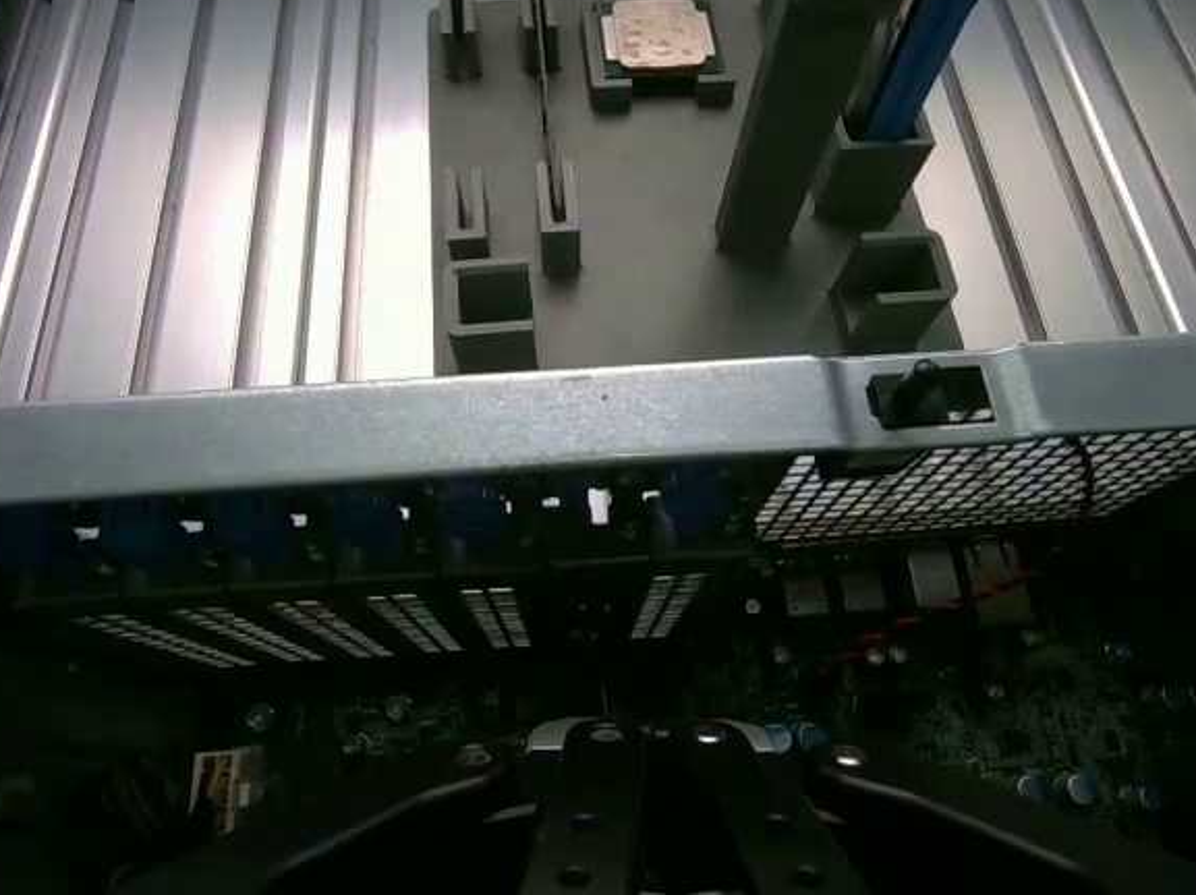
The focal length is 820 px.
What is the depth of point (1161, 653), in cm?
26.0
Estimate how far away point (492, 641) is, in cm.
23.5
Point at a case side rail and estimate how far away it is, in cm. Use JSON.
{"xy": [560, 429], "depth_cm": 12.5}
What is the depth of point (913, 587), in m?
0.24
